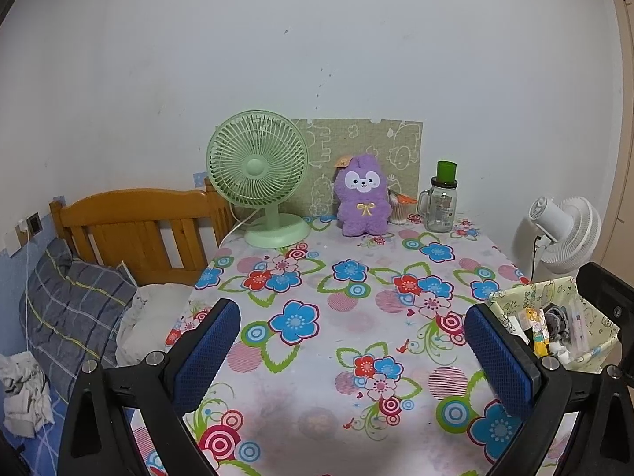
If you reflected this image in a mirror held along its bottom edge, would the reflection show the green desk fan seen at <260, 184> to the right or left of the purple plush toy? Left
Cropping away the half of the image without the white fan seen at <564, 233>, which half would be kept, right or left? Right
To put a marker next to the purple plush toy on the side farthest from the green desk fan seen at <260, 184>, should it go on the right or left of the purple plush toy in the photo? Right
